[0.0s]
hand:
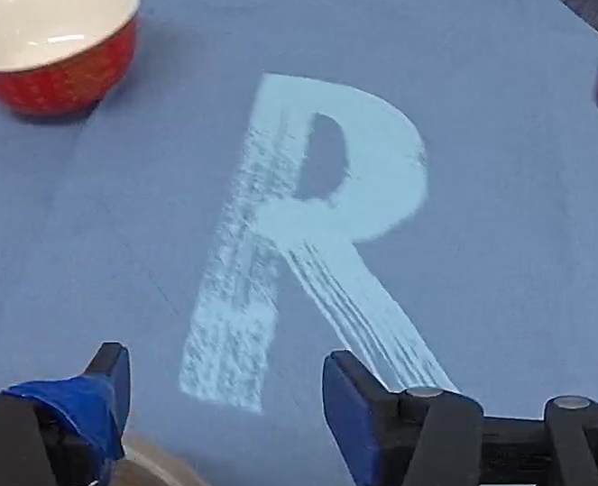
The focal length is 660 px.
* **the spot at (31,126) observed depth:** 0.361 m
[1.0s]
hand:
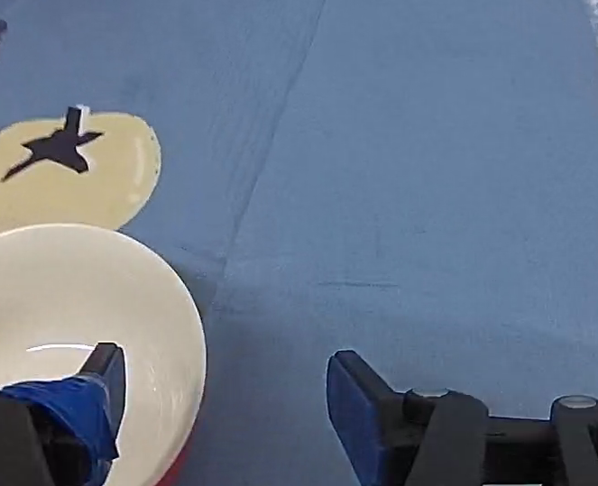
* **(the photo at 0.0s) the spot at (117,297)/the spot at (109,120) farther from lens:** the spot at (109,120)
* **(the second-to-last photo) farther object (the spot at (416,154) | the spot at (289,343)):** the spot at (416,154)
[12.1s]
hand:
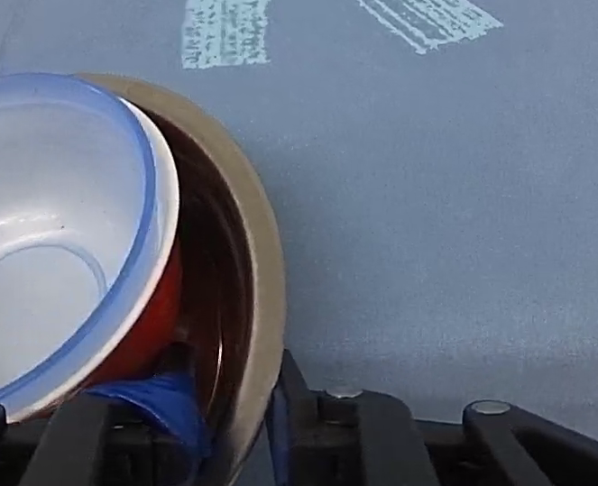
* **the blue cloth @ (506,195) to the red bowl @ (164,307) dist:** 0.108 m
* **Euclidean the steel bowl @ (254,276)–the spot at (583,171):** 0.111 m
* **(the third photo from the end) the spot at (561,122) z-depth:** 0.346 m
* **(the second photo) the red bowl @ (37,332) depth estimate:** 0.218 m
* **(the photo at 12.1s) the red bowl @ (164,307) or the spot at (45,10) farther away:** the spot at (45,10)
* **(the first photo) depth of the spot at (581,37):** 0.398 m
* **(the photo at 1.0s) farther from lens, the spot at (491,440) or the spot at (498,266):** the spot at (498,266)
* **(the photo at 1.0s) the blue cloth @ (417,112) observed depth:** 0.313 m
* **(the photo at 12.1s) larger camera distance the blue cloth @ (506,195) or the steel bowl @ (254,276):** the blue cloth
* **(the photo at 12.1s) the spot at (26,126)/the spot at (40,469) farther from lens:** the spot at (26,126)
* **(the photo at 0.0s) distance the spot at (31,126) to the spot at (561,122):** 0.298 m
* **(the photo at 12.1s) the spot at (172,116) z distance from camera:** 0.151 m
